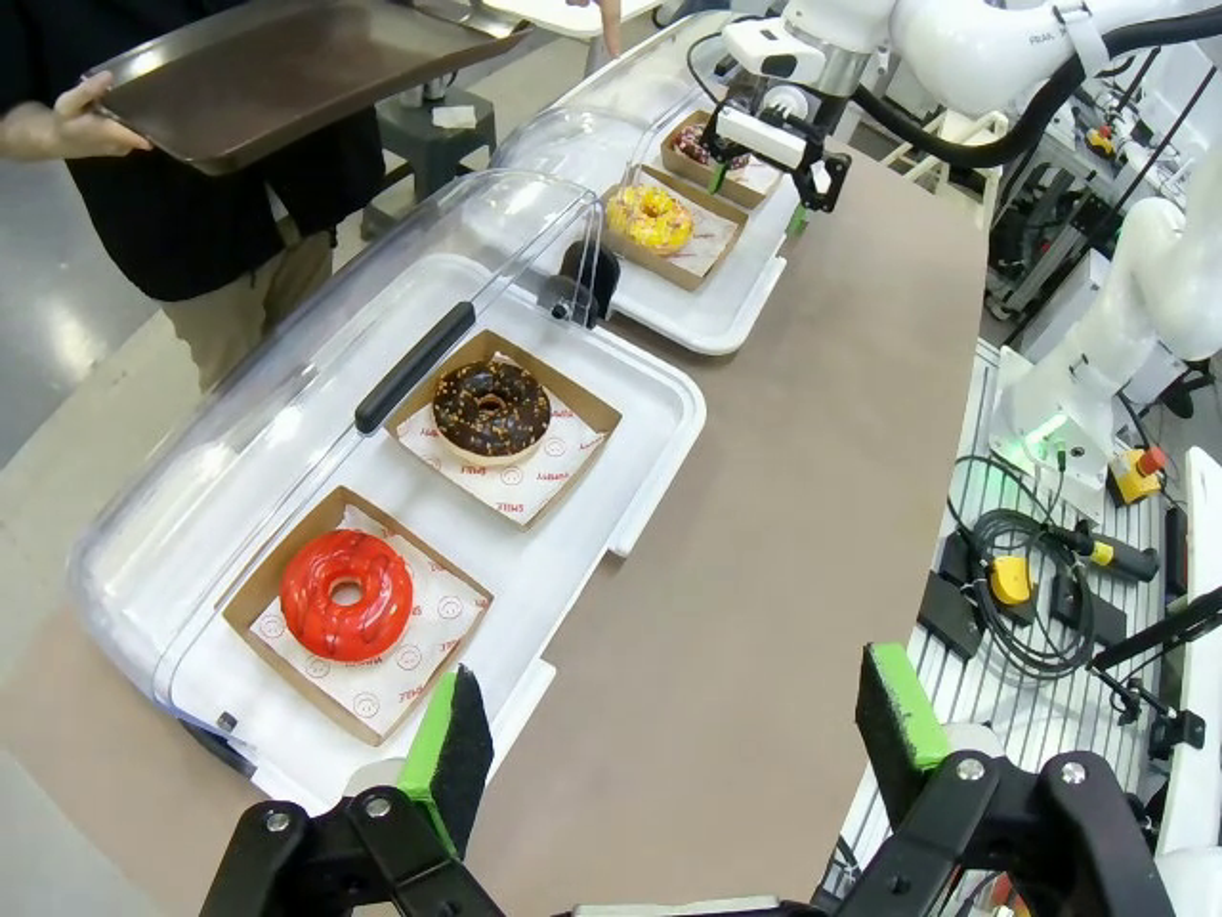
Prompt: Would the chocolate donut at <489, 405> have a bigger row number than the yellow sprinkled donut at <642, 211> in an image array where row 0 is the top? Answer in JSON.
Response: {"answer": "yes"}

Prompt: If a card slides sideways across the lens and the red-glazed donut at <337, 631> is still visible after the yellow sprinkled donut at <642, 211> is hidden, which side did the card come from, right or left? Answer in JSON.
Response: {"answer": "right"}

